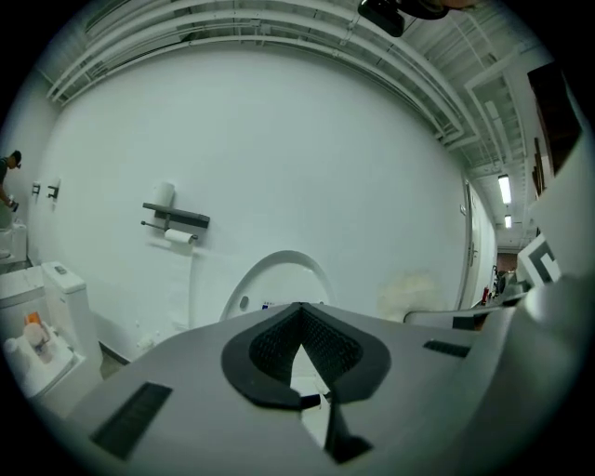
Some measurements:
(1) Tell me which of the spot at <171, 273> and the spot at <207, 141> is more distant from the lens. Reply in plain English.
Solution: My answer is the spot at <207, 141>.
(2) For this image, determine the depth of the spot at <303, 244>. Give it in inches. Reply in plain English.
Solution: Roughly 24.1 in.
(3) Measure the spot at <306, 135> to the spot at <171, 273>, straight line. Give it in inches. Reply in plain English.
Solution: My estimate is 35.0 in.
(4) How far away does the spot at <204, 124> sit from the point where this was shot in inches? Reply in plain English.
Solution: 20.6 in from the camera.
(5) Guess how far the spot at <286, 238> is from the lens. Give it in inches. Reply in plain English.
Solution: Roughly 23.5 in.
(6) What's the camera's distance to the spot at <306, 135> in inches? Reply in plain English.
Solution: The camera is 25.0 in from the spot at <306, 135>.
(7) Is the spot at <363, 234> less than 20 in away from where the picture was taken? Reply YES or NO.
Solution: NO.
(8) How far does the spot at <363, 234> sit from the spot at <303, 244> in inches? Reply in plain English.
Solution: I get 12.8 in.
